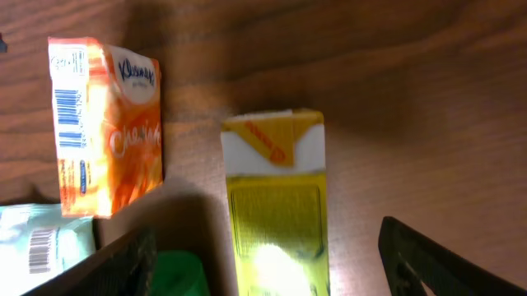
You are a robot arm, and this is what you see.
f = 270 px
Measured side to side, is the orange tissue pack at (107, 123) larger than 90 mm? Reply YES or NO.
NO.

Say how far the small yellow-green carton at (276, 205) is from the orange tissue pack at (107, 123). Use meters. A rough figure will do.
0.08 m.

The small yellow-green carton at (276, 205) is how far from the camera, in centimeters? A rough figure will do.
10 cm.

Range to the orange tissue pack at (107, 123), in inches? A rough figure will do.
4 in.

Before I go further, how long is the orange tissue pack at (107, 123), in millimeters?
71 mm.

